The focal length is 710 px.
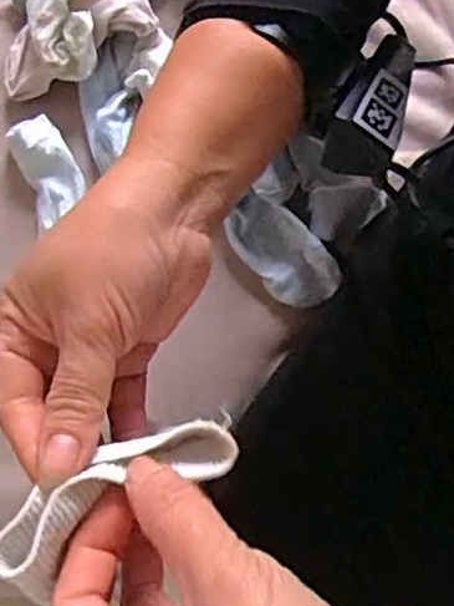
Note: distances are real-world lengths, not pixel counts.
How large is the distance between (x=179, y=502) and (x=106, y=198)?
0.355 feet

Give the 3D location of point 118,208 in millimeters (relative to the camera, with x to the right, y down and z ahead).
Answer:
(-40, -36, 259)

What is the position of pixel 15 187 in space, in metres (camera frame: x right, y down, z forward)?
(-0.161, -0.088, 0.521)

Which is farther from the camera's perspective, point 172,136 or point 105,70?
point 105,70

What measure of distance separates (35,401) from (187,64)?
0.488 feet

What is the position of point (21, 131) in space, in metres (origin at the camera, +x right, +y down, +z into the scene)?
(-0.149, -0.125, 0.492)

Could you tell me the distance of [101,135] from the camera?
1.593ft

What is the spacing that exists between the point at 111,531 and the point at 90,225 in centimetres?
10.4

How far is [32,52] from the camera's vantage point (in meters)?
0.513

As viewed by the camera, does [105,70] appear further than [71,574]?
Yes

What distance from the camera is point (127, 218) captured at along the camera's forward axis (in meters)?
0.257

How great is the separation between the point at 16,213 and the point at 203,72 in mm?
276

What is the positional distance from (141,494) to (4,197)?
13.37 inches

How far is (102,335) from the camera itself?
0.254 metres

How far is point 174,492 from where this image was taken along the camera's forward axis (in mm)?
236

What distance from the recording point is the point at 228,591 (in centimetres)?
21.5

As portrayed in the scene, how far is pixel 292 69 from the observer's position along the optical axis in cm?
29.7

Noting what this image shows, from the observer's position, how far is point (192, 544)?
0.735 ft

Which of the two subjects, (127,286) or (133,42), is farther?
(133,42)

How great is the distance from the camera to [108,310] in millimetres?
253
